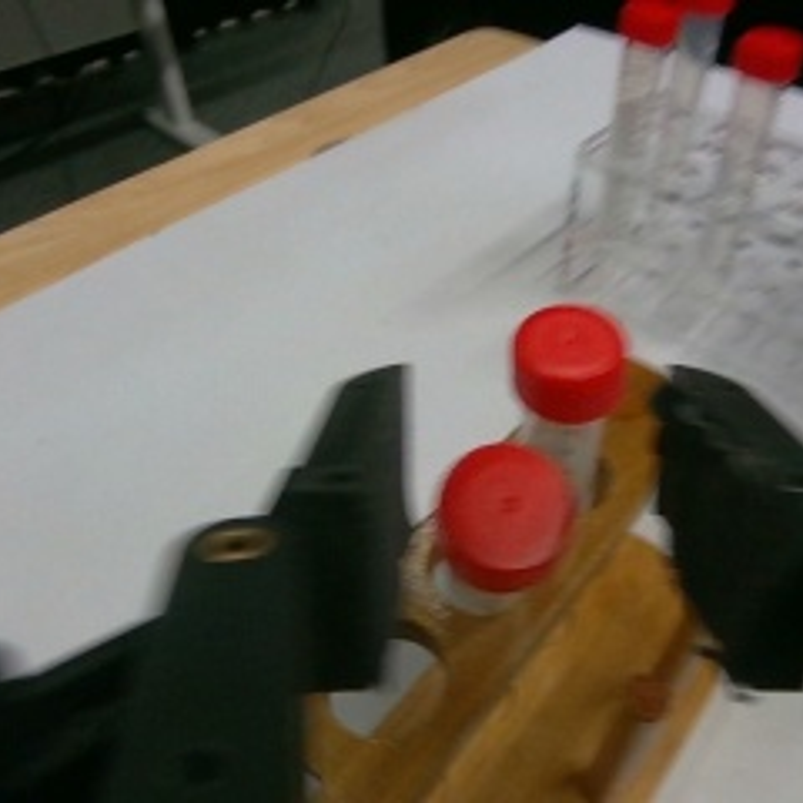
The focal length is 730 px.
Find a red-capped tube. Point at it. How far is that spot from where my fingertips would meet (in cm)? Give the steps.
Where the fingertips would meet: at (530, 450), depth ≈ 11.4 cm
Red-capped tube: at (506, 533), depth ≈ 10.4 cm
Ahead = object depth - fingertip depth = 10.4 - 11.4 = -1.0 cm
Right of the fingertips ≈ -0.4 cm
Down from the fingertips ≈ 1.1 cm
Total distance = √(ahead² + right² + down²) = √((-1.0)² + (-0.4)² + 1.1²) = 1.5 cm
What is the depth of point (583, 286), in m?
0.352
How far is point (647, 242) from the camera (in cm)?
31.2
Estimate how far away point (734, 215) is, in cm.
27.6
